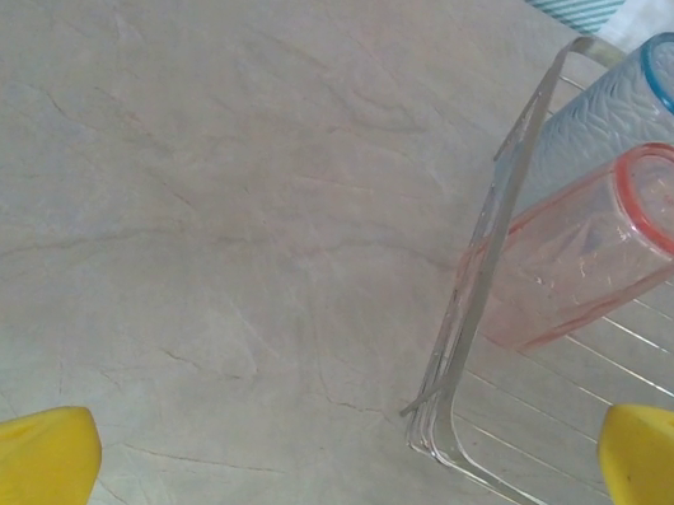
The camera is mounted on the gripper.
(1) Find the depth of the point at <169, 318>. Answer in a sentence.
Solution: That's 30.3 cm.
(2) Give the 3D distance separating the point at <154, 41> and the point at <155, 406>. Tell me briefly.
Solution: Roughly 26.8 cm.
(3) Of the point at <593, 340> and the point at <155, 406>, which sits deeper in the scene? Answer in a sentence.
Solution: The point at <593, 340> is further away.
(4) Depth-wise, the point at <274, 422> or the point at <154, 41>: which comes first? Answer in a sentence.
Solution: The point at <274, 422> is closer.
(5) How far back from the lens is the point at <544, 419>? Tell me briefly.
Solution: Somewhere near 34.7 cm.
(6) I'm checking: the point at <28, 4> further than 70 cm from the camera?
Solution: No.
